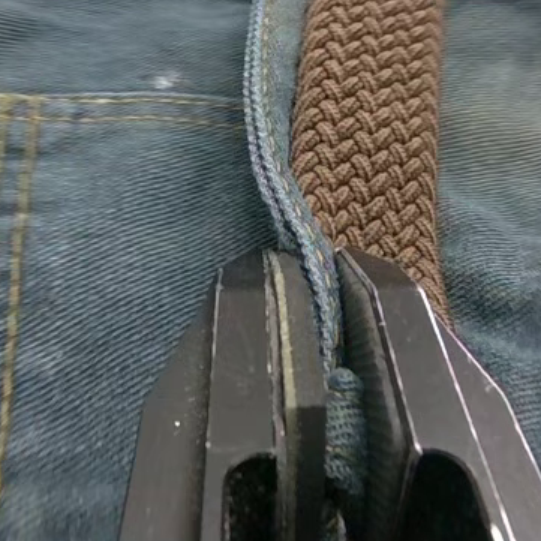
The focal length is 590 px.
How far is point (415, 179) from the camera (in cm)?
10.2
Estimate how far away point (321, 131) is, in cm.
10.4
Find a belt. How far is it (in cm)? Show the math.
Pixel: (372, 111)
Endpoints: (295, 104), (437, 103)
Size in the image = √((437 − 295)² + (104 − 103)²) = 142 px
Actual size ≈ 2.7 cm
Depth = focal length × actual size / size in the image = 590 × 2.7 / 142 = 11.2 cm
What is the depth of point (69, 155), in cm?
11.3
